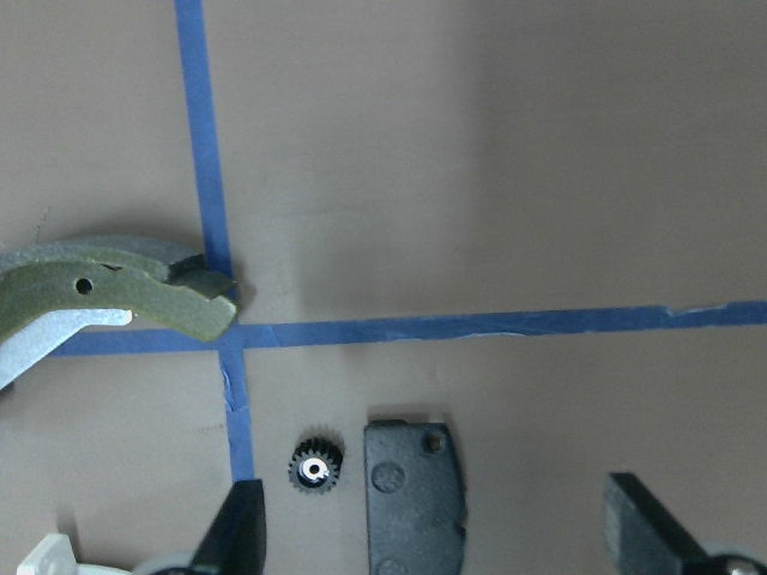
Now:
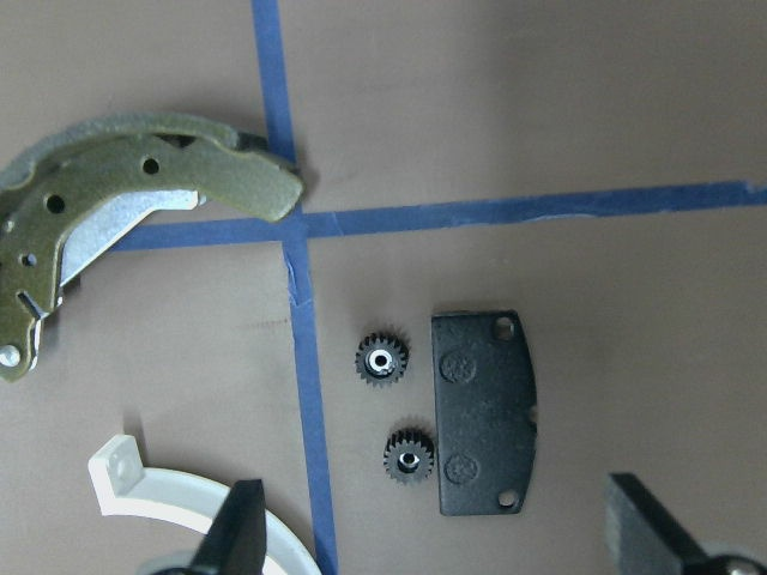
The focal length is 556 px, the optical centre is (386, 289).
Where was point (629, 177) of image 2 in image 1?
[555, 301]
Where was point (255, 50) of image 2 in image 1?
[192, 169]
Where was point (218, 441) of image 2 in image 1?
[154, 540]
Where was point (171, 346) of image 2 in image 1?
[106, 449]
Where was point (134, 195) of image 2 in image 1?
[67, 312]
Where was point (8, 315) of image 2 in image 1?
out of view
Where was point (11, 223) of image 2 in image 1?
out of view
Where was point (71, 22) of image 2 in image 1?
[4, 133]
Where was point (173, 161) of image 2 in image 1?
[106, 282]
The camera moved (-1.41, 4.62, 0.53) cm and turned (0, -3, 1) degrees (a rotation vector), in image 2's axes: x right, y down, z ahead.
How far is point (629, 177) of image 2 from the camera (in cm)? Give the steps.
In image 1: (555, 301)
Lens distortion: small
Without the rotation = (555, 301) rotated by (0, 3, -1) degrees = (588, 298)
Shift in y = 298 - 177 = 121 px
Pixels from centre = 298 - 289 = 9 px
Depth = (focal length * move down - pixels from centre * move ahead) / shift = (556 * 4.62 - 9 * 0.53) / 121 = (2568.72 - 4.77) / 121 = 2563.95 / 121 = 21.2 cm
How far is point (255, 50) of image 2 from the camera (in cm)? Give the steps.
In image 1: (192, 169)
Lens distortion: small
Without the rotation = (192, 169) rotated by (0, 3, -1) degrees = (222, 174)
Shift in y = 174 - 50 = 124 px
Pixels from centre = 174 - 289 = -115 px
Depth = (focal length * move down - pixels from centre * move ahead) / shift = (556 * 4.62 - (-115) * 0.53) / 124 = (2568.72 - (-60.95)) / 124 = 2629.67 / 124 = 21.2 cm
